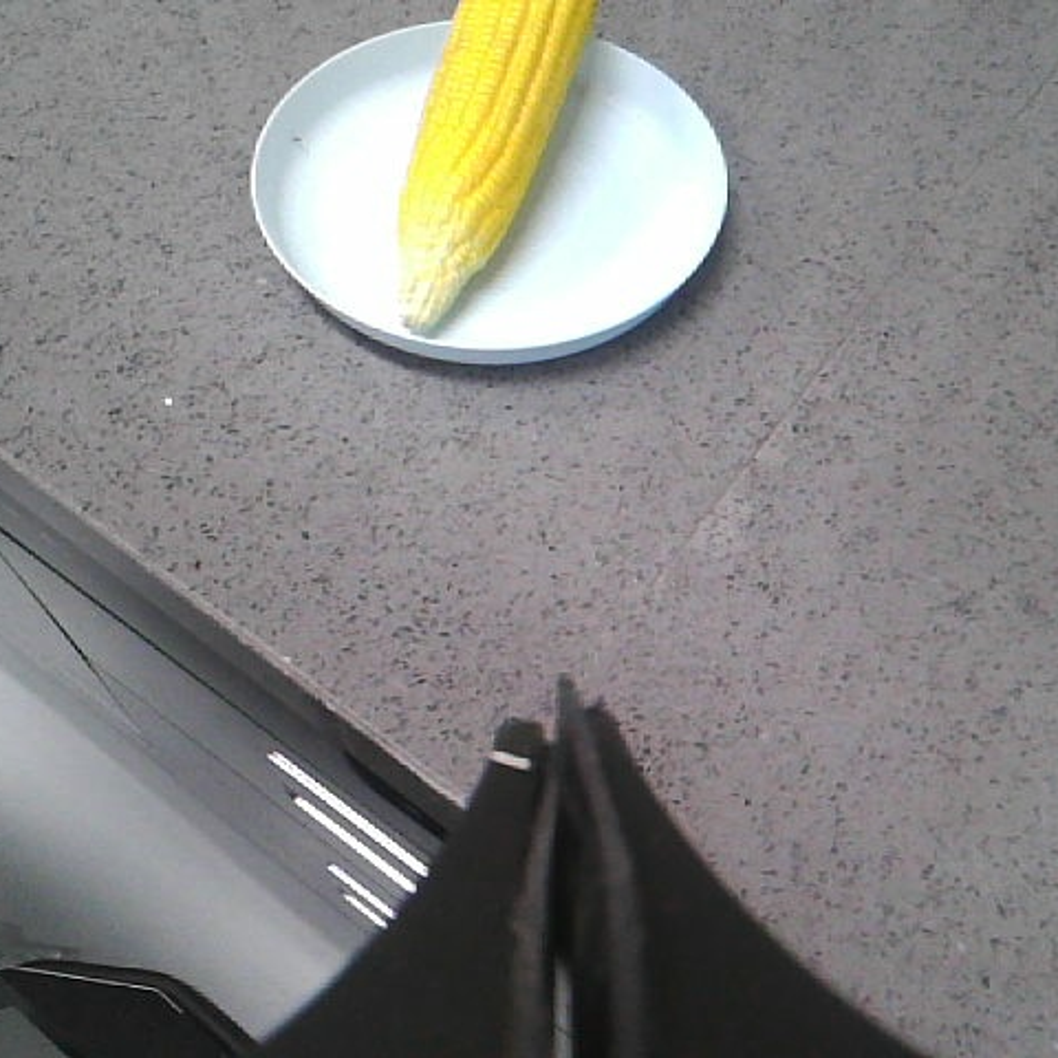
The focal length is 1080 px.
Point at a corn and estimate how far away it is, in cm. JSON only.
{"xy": [512, 54], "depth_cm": 41.0}
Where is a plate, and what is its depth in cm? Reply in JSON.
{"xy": [620, 219], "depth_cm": 43.6}
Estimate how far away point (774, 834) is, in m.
0.312
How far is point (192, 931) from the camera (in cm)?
107.1
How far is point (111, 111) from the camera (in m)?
0.461
